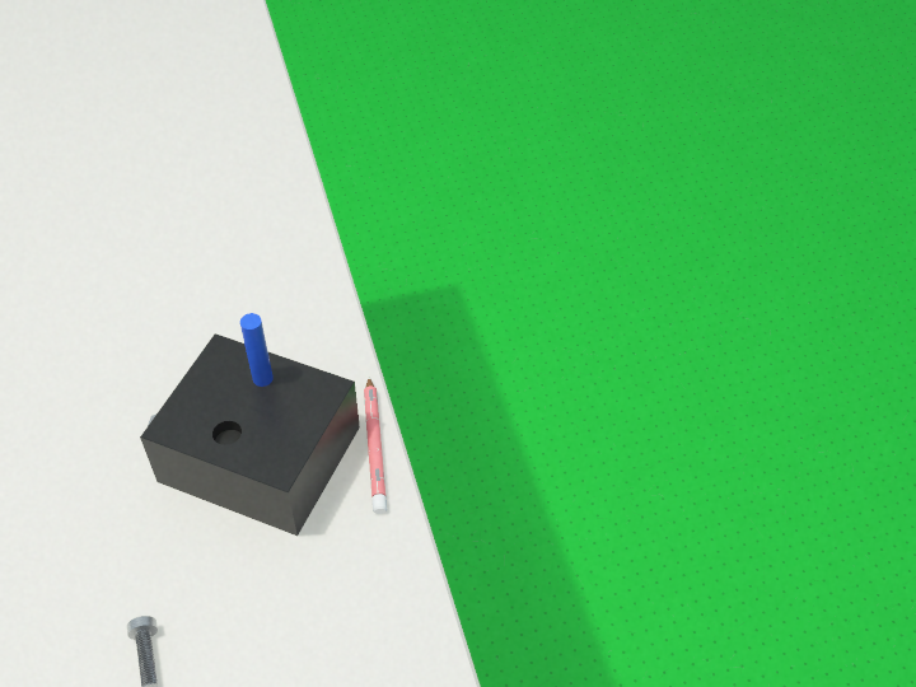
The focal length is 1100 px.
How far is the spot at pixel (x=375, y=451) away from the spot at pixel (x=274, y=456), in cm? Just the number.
7.0
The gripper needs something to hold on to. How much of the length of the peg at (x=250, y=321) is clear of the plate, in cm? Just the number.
5.0
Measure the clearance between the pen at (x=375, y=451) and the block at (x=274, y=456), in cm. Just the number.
0.4
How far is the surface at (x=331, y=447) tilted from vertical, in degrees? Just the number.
0
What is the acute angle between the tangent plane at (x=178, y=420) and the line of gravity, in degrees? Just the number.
90
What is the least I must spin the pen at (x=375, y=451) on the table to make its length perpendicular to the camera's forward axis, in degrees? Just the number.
83
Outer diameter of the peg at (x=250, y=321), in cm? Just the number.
1.1
